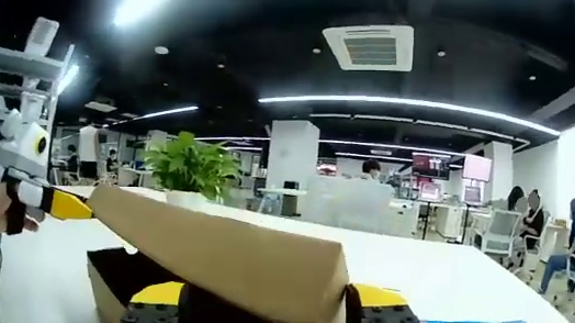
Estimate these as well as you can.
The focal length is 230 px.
Tell me the width of the plant in the real world. Give it in centimeters. Number only.
17.2
Which is farther from the spot the photo was taken from, the box or the plant?
plant
